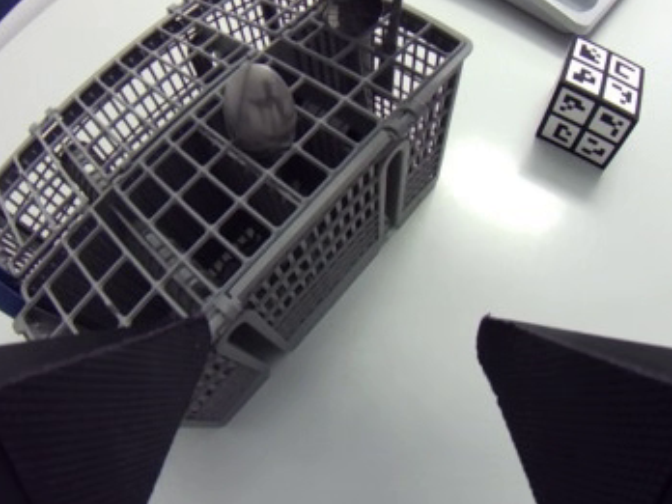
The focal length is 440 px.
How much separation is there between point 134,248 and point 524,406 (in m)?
0.142

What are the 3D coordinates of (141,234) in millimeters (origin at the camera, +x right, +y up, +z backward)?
(-74, 6, -155)

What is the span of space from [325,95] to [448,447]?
0.192 metres

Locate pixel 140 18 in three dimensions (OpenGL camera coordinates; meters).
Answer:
(-0.215, 0.249, -0.392)

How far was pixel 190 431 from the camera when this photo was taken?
0.236 m

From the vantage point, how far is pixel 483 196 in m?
0.277

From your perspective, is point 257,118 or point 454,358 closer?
point 257,118

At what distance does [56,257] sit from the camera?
148 millimetres

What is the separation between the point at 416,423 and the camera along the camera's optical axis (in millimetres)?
229

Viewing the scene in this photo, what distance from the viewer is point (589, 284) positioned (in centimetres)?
24.7

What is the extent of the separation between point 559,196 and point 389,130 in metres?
0.175

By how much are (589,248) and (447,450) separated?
15.9 cm

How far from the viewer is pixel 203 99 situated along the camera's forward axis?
170 millimetres

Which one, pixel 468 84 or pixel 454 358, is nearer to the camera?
pixel 454 358

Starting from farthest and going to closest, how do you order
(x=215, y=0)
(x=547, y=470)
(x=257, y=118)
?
1. (x=215, y=0)
2. (x=257, y=118)
3. (x=547, y=470)

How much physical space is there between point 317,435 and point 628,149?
0.304 m

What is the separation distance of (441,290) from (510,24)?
264 millimetres

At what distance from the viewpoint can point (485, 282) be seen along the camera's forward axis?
10.05 inches

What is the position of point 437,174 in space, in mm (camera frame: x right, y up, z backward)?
(66, 50, -275)

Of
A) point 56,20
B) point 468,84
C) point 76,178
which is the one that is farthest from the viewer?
point 56,20

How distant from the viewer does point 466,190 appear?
0.280 metres

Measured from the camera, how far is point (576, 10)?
1.123ft

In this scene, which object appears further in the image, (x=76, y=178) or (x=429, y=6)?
(x=429, y=6)
